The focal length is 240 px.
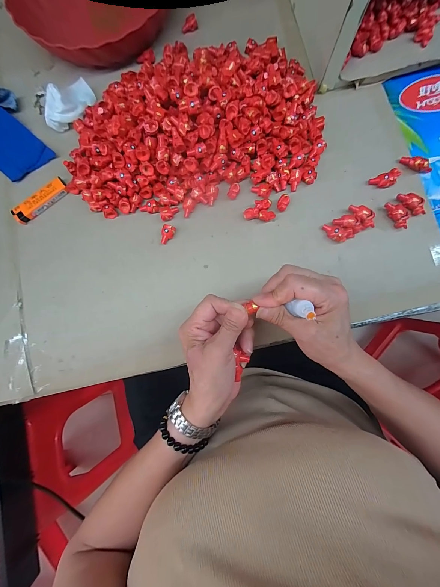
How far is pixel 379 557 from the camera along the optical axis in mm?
155

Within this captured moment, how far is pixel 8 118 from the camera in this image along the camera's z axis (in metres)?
0.350

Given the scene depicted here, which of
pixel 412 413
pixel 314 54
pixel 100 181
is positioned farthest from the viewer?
pixel 314 54

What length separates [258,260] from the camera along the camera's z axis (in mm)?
310

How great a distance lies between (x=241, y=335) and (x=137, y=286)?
0.512ft

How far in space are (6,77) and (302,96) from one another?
1.528ft

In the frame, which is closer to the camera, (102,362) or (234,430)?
(234,430)

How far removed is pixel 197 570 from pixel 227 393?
4.77 inches

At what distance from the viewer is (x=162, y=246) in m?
0.321

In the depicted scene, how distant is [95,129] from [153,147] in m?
0.103

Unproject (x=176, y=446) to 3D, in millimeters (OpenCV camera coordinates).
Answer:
(-44, 156, 243)

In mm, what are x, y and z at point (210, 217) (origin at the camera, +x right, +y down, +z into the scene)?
(-12, -104, 323)

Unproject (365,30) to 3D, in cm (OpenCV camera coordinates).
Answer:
(19.0, -34.3, 31.1)

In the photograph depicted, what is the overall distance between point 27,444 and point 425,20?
1.018 meters

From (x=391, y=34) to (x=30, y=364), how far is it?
2.108 ft

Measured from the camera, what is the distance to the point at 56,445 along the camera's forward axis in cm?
60.6

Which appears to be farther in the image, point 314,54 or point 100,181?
point 314,54

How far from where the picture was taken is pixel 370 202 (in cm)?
31.2

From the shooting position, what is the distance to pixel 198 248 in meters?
0.319

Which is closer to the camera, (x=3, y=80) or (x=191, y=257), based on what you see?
(x=191, y=257)

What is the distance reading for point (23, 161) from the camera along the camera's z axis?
347 millimetres

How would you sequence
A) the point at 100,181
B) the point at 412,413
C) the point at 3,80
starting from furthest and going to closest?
the point at 3,80 → the point at 100,181 → the point at 412,413

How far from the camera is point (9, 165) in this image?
34.6 centimetres
